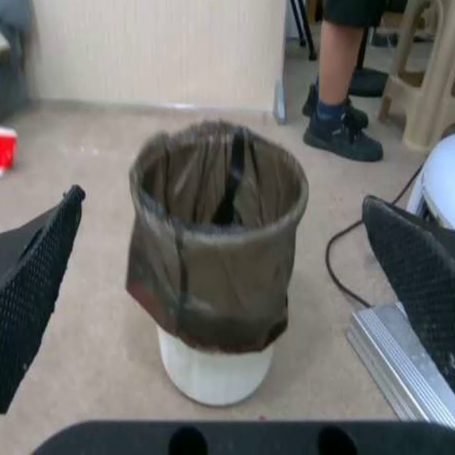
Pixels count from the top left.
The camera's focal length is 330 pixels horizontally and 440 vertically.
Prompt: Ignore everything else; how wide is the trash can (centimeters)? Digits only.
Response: 22.5

